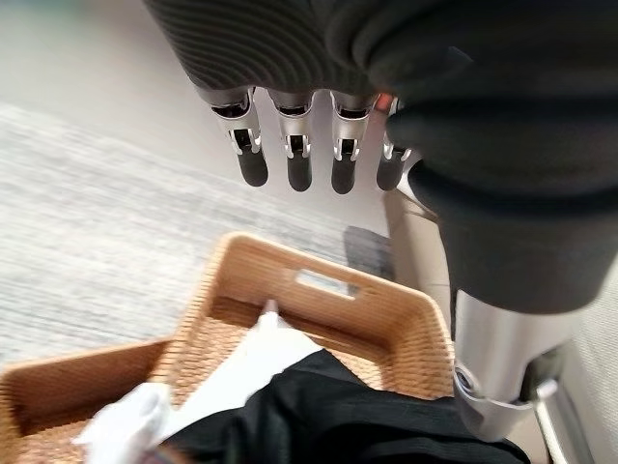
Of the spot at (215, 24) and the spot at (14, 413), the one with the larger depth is the spot at (14, 413).
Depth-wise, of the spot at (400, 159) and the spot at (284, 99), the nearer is the spot at (284, 99).
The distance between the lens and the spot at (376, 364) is four hundred ninety-one millimetres.
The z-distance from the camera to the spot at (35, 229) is five hundred eighteen millimetres.
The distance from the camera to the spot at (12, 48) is eight hundred sixty-seven millimetres.
